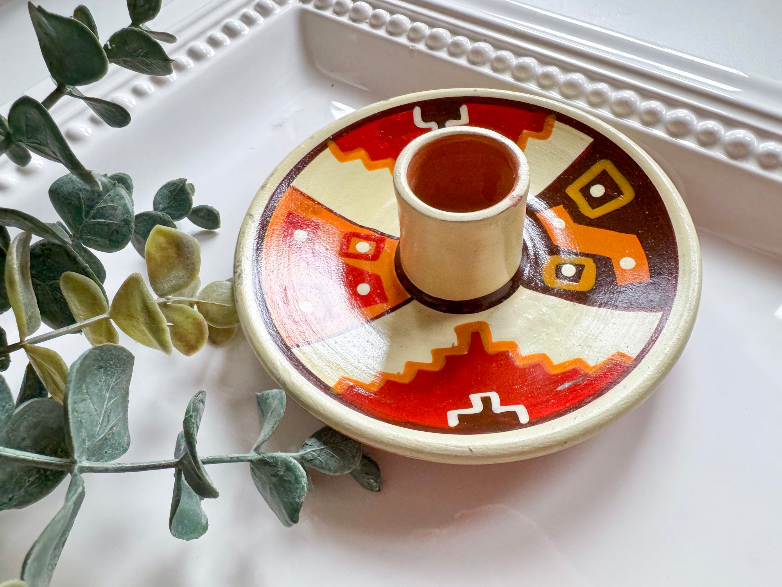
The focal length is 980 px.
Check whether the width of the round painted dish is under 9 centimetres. Nope.
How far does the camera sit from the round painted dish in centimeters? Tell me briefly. The range from the camera to the round painted dish is 24.2 centimetres.
